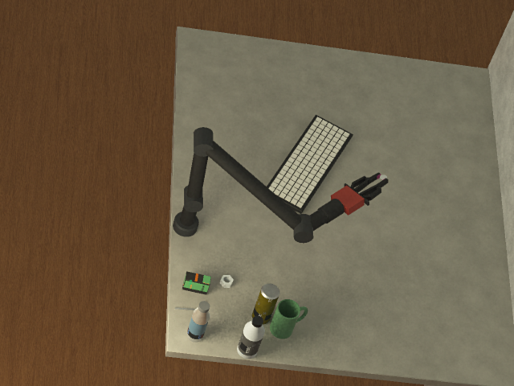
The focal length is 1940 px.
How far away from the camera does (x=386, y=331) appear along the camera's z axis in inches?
215.04

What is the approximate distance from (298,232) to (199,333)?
39.0 centimetres

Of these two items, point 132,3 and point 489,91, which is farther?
point 132,3

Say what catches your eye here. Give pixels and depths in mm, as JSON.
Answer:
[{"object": "mug", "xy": [286, 318], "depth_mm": 5296}, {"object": "keyboard", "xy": [309, 163], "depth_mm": 5752}]

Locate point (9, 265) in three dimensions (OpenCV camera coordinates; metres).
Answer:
(-0.822, 0.241, 6.422)

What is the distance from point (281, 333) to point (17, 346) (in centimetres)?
122.8

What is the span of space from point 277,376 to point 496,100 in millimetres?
1174

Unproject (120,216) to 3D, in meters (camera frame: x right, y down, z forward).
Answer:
(-0.467, 0.081, 6.636)

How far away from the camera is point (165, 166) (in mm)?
6806

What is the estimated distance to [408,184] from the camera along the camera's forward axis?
19.040ft

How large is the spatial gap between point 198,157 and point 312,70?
34.16 inches

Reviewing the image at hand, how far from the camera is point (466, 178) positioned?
5.863 m

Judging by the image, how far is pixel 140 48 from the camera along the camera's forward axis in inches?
280.10

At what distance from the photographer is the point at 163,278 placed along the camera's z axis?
6.517 metres

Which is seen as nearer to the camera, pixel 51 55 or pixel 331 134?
pixel 331 134

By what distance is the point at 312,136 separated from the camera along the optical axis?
581.9cm

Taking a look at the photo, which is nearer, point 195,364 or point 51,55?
point 195,364

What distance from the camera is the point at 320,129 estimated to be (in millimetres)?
5841
